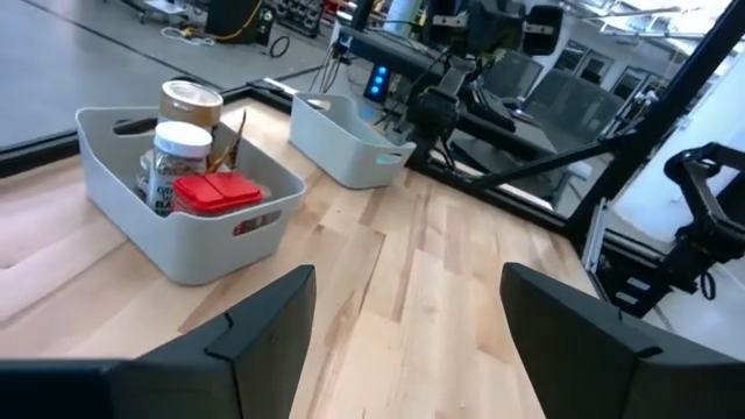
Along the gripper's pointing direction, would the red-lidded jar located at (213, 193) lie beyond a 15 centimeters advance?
Yes
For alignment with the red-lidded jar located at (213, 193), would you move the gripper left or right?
left
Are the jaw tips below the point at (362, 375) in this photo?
No
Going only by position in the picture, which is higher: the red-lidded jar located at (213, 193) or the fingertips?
The red-lidded jar located at (213, 193)
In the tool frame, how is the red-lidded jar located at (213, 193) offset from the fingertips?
Left by 14.4 centimeters, down by 3.5 centimeters, forward by 19.8 centimeters
